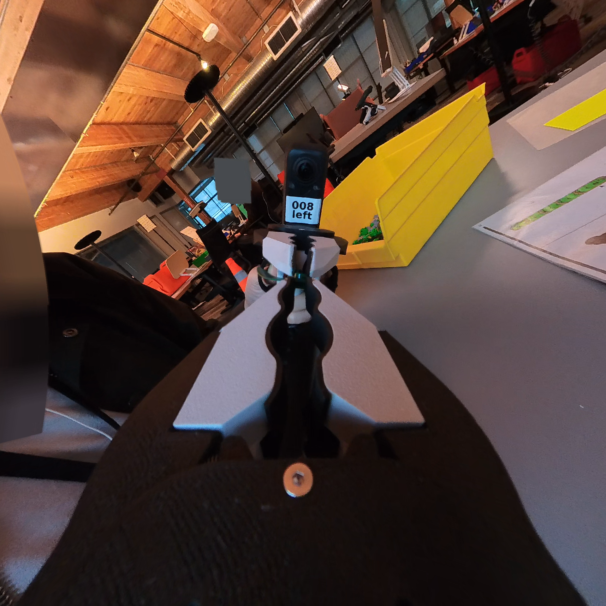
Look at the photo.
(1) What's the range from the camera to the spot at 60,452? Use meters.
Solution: 0.217m
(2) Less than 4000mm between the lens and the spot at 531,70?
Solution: yes
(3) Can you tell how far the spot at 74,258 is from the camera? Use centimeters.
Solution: 32.7cm
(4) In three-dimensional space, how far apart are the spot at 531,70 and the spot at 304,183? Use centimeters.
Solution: 374.6cm
